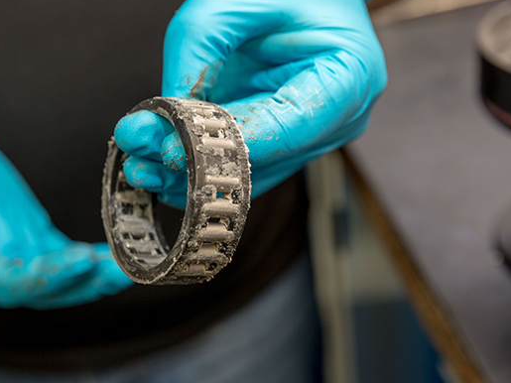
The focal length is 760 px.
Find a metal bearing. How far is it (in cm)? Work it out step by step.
Pixel: (202, 198)
Edges: (147, 282), (220, 107)
Apparent size = √((220 - 147)² + (282 - 107)²) = 190 px
Real size ≈ 7.3 cm
Depth = focal length · real size / apparent size = 760 · 7.3 / 190 = 29.2 cm
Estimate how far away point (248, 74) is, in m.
0.382
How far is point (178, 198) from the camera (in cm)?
36.7
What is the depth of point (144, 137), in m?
0.313
